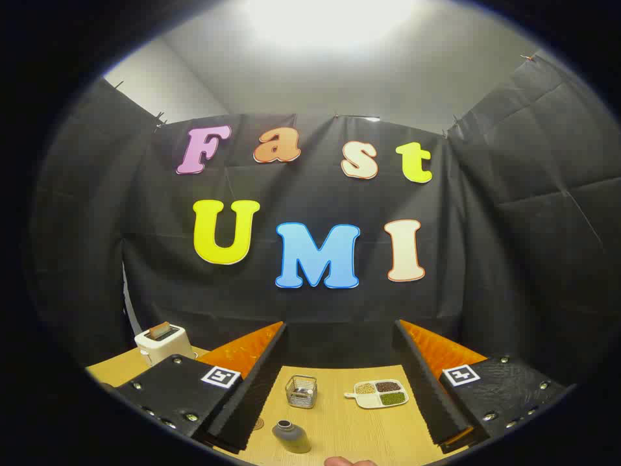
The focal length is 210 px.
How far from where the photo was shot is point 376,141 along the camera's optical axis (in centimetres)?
91.3

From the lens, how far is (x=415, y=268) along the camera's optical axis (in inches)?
30.43

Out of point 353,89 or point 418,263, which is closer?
point 418,263

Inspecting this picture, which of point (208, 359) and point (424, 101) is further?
point (424, 101)

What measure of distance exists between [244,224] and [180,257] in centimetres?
34.0

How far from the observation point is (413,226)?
0.809m

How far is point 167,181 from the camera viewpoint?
2.866 feet

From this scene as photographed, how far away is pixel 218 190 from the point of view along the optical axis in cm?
85.8

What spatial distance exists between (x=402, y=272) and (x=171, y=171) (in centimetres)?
122.6

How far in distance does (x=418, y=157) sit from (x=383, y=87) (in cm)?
104.5

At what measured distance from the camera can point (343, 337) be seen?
0.721 metres

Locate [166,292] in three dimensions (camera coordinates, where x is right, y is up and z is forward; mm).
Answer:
(-664, -288, 762)

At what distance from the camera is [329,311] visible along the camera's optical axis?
2.448 ft

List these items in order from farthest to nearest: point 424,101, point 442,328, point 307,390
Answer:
point 424,101, point 442,328, point 307,390

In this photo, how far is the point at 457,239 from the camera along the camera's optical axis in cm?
77.2

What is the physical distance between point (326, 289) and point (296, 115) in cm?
96.1

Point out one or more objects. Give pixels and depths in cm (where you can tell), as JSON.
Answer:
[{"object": "coaster", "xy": [257, 425]}, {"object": "wire holder", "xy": [302, 391]}, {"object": "white toaster", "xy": [162, 343]}, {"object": "white divided dish", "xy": [380, 393], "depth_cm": 42.7}, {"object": "small grey bottle", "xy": [291, 436]}, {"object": "wooden table", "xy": [350, 421]}]

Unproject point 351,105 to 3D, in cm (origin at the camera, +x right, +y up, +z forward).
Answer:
(29.9, 127.4, 150.6)
